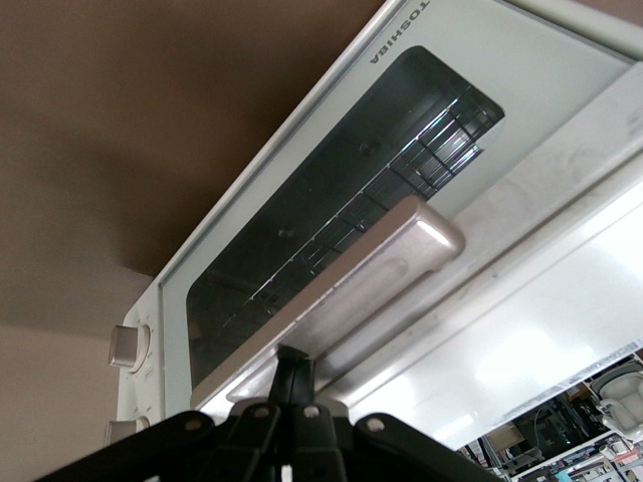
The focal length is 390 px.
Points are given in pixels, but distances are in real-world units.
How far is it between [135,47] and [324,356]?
20.9 cm

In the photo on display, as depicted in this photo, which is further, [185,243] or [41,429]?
[41,429]

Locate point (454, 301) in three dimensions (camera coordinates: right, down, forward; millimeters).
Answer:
(45, 21, 135)

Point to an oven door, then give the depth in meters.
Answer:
(332, 211), 0.269 meters

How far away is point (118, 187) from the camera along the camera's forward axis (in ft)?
0.940

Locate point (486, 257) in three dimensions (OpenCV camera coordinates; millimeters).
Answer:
(54, 5, 131)

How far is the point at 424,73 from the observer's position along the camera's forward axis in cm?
19.2

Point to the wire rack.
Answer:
[402, 177]

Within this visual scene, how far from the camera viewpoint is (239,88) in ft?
0.867

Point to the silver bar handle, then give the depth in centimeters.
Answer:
(332, 297), 13.6 centimeters

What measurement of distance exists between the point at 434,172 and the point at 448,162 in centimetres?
1.9

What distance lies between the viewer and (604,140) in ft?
0.386

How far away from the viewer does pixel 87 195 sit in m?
0.284

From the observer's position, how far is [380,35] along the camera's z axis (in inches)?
8.92

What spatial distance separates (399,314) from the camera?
0.144 meters

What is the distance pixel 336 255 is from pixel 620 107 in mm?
192

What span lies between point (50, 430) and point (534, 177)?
0.626 metres

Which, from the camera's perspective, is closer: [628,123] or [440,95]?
[628,123]

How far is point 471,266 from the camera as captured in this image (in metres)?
0.133
